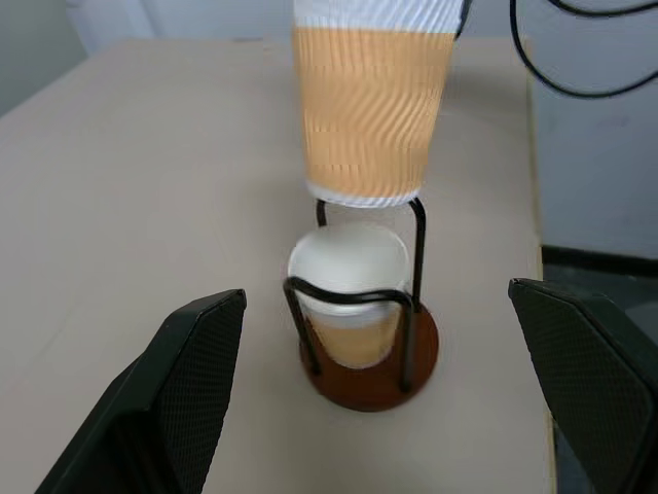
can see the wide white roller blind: No
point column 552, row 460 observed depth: 9.7 inches
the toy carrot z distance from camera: Not in view
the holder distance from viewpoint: 11.0 inches
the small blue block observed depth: Not in this picture
